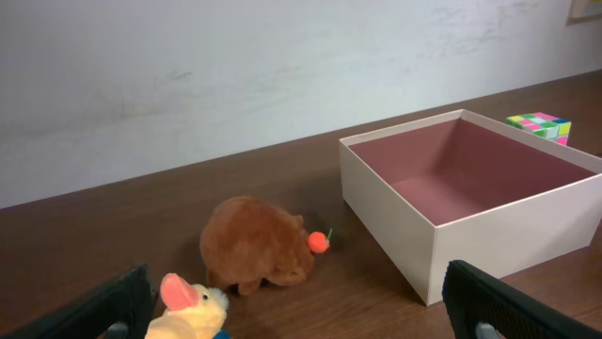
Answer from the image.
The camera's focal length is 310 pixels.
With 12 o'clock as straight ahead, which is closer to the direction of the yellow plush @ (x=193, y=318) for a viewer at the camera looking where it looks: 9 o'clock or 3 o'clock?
9 o'clock.
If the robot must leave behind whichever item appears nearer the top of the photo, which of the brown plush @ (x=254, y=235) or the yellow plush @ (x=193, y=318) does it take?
The yellow plush.
